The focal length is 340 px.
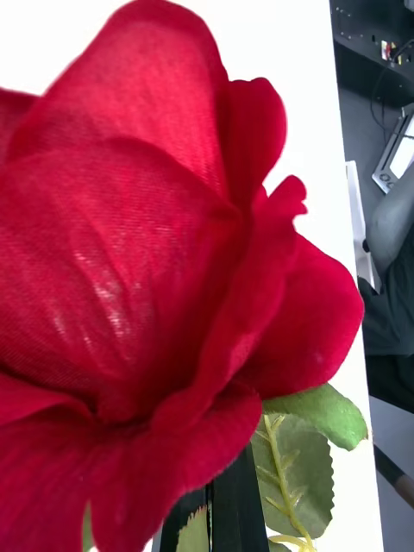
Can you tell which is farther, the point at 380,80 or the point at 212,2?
the point at 380,80

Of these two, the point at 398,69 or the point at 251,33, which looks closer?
the point at 251,33

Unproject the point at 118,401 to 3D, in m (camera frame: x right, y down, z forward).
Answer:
(-0.025, 0.037, 0.100)

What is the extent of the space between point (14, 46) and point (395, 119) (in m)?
1.905

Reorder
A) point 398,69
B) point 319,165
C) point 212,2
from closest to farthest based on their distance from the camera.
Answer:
1. point 212,2
2. point 319,165
3. point 398,69

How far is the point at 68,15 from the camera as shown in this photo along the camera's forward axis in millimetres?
221

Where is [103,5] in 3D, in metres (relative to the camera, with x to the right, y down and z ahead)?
(-0.068, -0.189, 0.233)

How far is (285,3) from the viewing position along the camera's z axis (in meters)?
0.315

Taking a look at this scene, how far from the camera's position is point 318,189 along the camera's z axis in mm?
331

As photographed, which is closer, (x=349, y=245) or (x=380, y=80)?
(x=349, y=245)

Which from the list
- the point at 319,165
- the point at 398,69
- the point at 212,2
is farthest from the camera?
the point at 398,69

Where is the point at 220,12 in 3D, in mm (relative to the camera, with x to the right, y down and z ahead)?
(15, -220, 279)

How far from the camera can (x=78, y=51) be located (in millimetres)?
224

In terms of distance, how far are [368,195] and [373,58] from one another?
542 millimetres

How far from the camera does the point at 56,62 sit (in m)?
0.217

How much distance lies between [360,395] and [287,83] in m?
0.327

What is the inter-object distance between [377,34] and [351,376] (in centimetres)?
151.9

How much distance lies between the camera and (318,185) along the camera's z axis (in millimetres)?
331

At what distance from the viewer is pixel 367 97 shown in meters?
1.551

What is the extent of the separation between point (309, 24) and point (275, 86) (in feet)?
0.282

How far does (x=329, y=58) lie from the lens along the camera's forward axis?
1.126 ft

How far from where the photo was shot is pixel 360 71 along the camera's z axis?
1.368 metres

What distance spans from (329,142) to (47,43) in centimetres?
25.9
